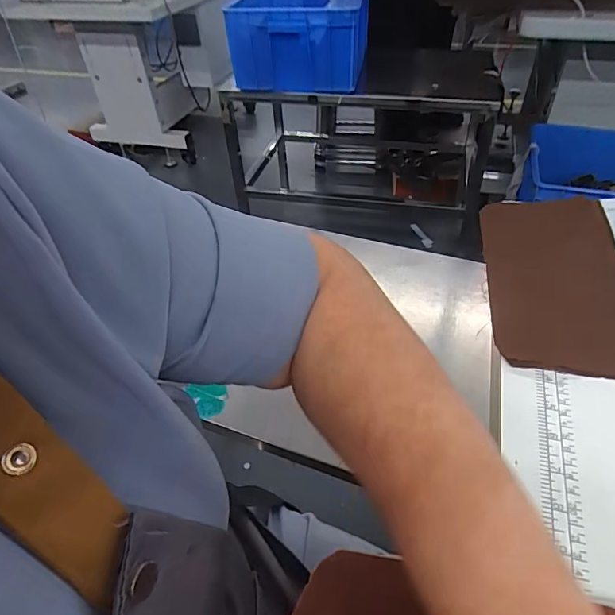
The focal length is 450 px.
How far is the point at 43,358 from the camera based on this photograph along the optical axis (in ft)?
0.562

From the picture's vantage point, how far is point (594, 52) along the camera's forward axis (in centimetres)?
125.0

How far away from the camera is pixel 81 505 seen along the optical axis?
17.3cm

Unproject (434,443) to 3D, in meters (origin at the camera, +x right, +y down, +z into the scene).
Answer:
(0.060, 0.064, 0.209)

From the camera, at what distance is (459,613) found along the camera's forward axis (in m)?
0.172

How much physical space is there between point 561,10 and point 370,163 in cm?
104.7

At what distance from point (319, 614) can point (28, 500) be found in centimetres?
19.7

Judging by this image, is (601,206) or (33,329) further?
(601,206)

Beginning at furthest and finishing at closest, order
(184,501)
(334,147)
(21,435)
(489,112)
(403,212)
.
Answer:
(334,147)
(403,212)
(489,112)
(184,501)
(21,435)

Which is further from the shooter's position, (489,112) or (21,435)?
(489,112)

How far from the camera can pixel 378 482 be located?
22.0cm

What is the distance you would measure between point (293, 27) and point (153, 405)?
3.927ft

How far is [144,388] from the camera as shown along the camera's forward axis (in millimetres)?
198

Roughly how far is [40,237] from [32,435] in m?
0.071

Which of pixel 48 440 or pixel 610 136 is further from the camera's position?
pixel 610 136

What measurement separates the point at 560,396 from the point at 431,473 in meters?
0.180

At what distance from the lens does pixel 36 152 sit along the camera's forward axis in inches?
6.95

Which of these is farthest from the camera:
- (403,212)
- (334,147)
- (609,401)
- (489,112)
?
(334,147)

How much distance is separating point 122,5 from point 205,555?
187.9 centimetres

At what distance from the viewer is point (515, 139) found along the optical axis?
220.4 cm

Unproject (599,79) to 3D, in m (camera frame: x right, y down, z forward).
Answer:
(0.904, -0.703, 1.363)

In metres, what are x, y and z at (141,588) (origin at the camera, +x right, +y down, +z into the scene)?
(-0.065, 0.111, 0.179)

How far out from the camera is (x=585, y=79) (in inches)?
54.50
